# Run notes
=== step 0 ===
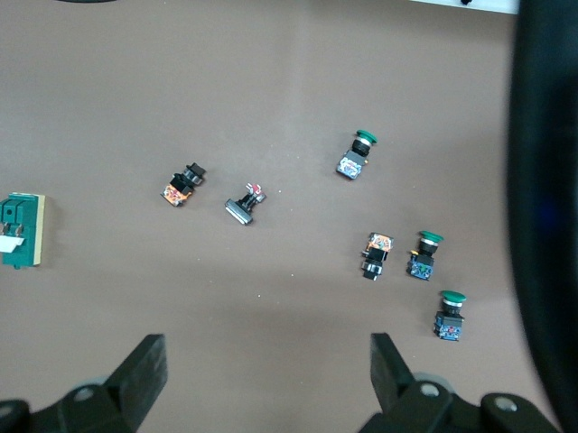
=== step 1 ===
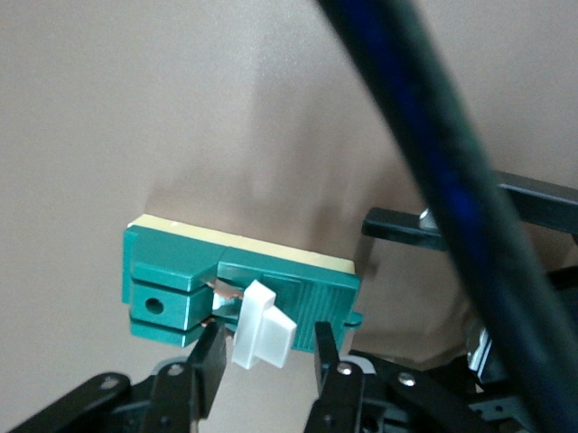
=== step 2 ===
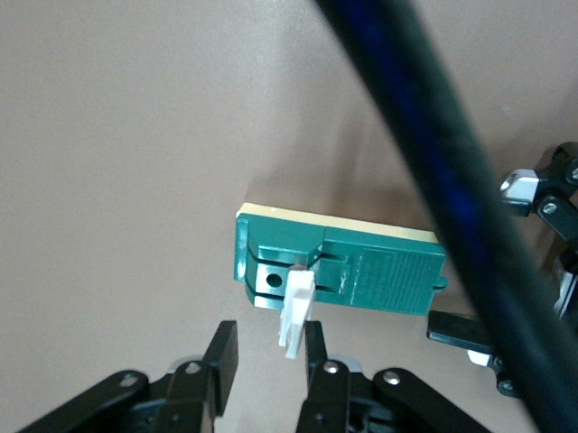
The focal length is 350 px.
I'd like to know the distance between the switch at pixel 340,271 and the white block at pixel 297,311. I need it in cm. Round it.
Close to 4 centimeters.

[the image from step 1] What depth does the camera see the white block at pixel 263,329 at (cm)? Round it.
15 centimeters.

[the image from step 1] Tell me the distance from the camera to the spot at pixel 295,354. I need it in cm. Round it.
About 21 centimeters from the camera.

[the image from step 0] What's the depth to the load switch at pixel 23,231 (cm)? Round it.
About 57 centimeters.

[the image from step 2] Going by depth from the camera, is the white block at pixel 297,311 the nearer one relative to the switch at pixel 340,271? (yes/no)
Yes.

